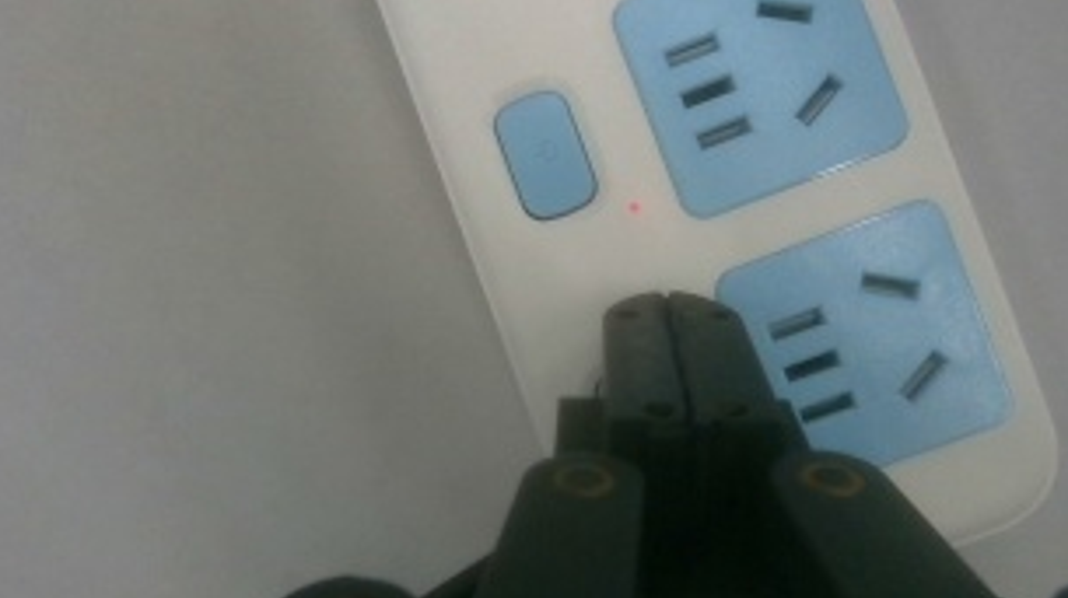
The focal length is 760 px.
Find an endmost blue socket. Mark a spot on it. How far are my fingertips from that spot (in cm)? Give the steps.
Where the fingertips would meet: at (657, 348), depth ≈ 11.2 cm
Endmost blue socket: at (863, 340), depth ≈ 10.8 cm
Ahead = object depth - fingertip depth = 10.8 - 11.2 = -0.4 cm
Right of the fingertips ≈ 2.9 cm
Down from the fingertips ≈ -0.1 cm
Straight-line distance = √(ahead² + right² + down²) = √((-0.4)² + 2.9² + (-0.1)²) = 2.9 cm
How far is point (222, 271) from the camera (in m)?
0.142
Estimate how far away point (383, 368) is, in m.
0.141
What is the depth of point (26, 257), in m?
0.144
